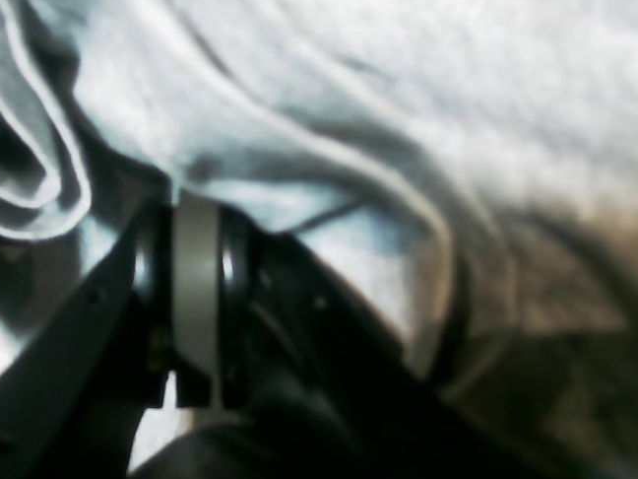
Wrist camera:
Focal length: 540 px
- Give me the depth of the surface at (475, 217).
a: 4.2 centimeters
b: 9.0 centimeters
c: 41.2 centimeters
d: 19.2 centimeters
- b
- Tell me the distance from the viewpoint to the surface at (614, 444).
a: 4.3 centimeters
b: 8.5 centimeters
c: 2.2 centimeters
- b
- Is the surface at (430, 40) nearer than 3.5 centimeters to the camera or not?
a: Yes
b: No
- b
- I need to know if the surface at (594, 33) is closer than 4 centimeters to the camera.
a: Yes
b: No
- b
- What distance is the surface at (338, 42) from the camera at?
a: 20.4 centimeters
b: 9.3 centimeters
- b
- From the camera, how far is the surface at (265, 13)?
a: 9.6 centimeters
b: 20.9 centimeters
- a
